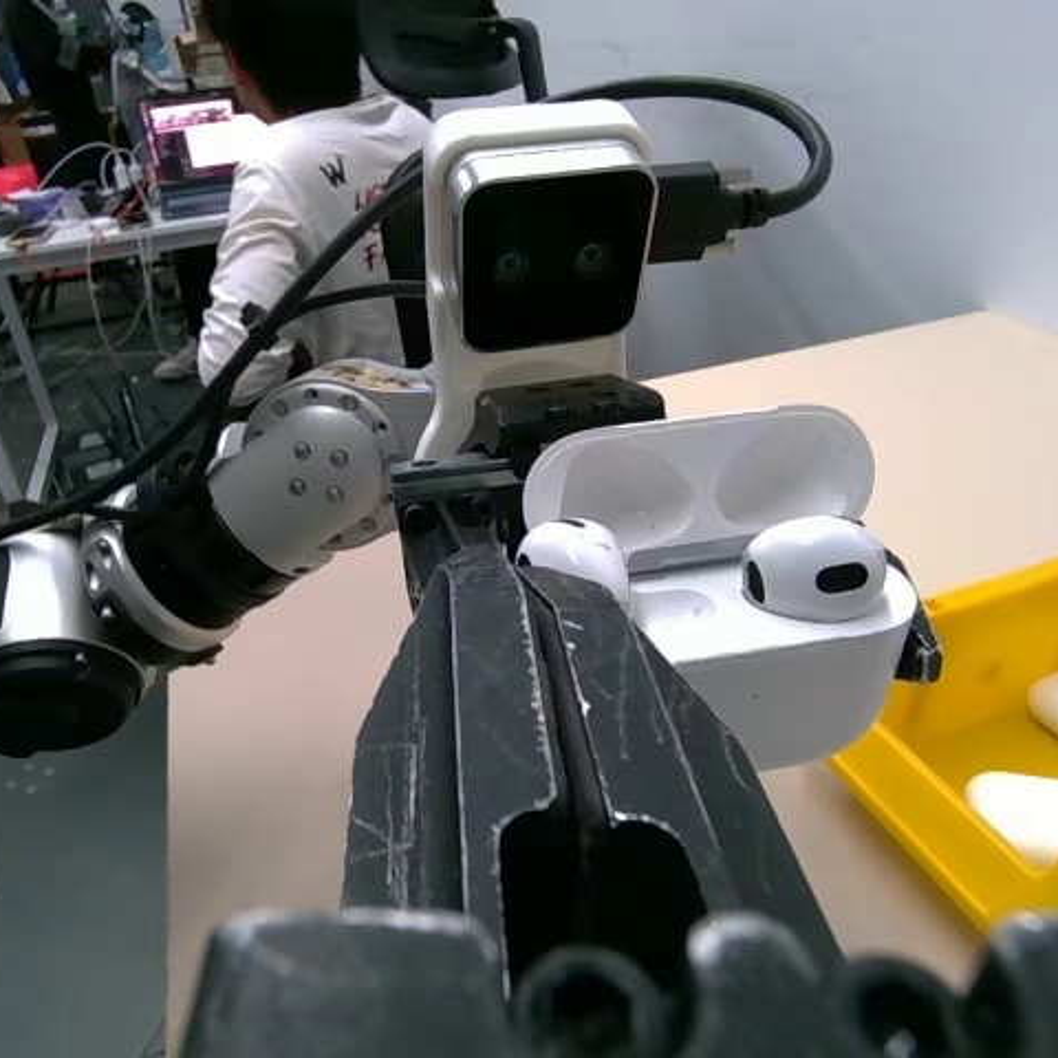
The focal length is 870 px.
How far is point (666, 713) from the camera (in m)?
0.067
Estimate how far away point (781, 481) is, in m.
0.125
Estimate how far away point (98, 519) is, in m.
0.291
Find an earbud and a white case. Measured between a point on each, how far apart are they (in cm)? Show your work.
Earbud: at (816, 567), depth ≈ 11.1 cm
White case: at (684, 490), depth ≈ 12.4 cm
Offset across the image ≈ 1.7 cm
Depth offset = 12.4 - 11.1 = 1.3 cm
Straight-line distance = sqrt(offset across the image^2 + depth offset^2) = sqrt(1.7^2 + 1.3^2) = 2.1 cm
